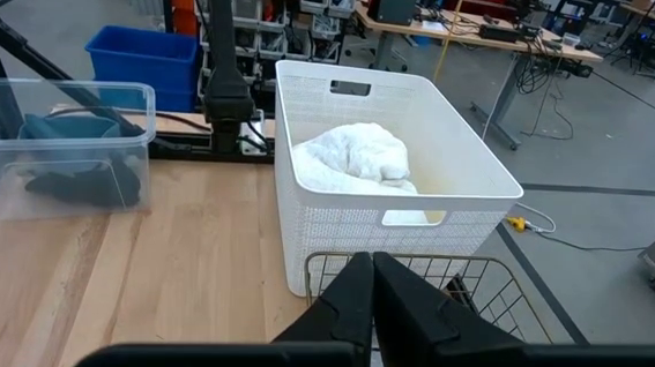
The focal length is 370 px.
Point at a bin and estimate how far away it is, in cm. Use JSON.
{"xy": [56, 162], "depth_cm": 51.5}
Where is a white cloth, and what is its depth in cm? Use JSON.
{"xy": [350, 160], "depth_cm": 60.9}
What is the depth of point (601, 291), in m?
1.952
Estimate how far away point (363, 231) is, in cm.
45.8
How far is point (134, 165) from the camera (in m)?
0.558
